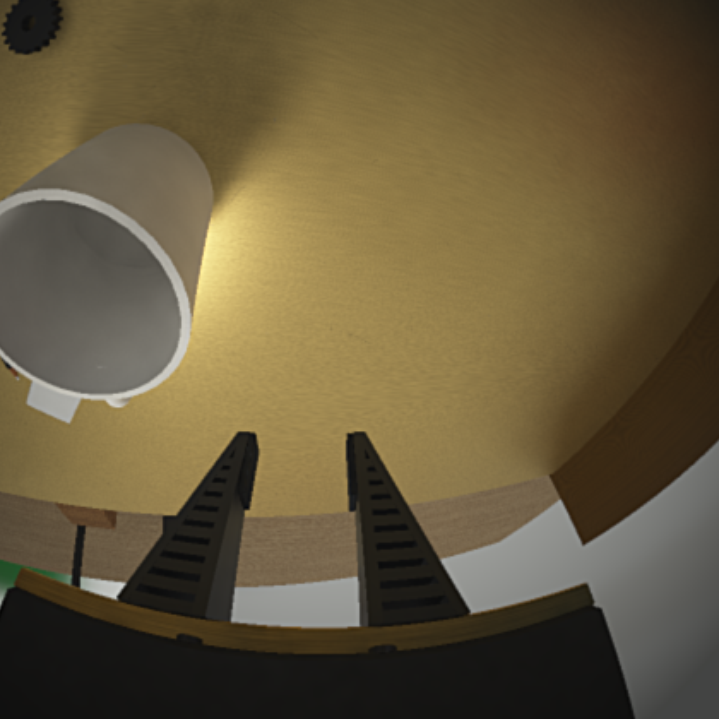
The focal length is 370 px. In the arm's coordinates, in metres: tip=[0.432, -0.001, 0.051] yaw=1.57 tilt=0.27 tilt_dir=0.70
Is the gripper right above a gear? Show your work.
Gear: at (41, 24)
Going straight down, the gripper lands at: (271, 241)
Offset right in the image ≈ -0.095 m
Offset up in the image ≈ 0.138 m
Image right, in the arm's axes = (cos(yaw), sin(yaw)) = (cos(1.57), sin(1.57)) = (0.001, 1.000)
Image up, in the arm's axes = (-sin(yaw), cos(yaw)) = (-1.000, 0.001)
Move = offset right * image right + offset up * image up = -0.095 * (0.001, 1.000) + 0.138 * (-1.000, 0.001) = (-0.138, -0.095) m
Goal = tip + move = (0.432, -0.001) + (-0.138, -0.095) = (0.294, -0.096) m
Distance to move = sqrt((-0.138)^2 + (-0.095)^2) = 0.168 m
Lined up (within 0.02 m)? 0.168 >= 0.02, so no
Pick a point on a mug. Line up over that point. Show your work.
Mug: at (91, 271)
Going straight down, the gripper lands at: (271, 241)
Offset right in the image ≈ -0.096 m
Offset up in the image ≈ 0.010 m (measured in the arm's xy plane; from this camera angle, the point appears below the landing spot)
Image right, in the arm's axes = (cos(yaw), sin(yaw)) = (cos(1.57), sin(1.57)) = (0.001, 1.000)
Image up, in the arm's axes = (-sin(yaw), cos(yaw)) = (-1.000, 0.001)
Move = offset right * image right + offset up * image up = -0.096 * (0.001, 1.000) + 0.010 * (-1.000, 0.001) = (-0.010, -0.096) m
Goal = tip + move = (0.432, -0.001) + (-0.010, -0.096) = (0.422, -0.097) m
Distance to move = sqrt((-0.010)^2 + (-0.096)^2) = 0.097 m
Lined up before the move (within 0.02 m)? 0.097 >= 0.02, so no
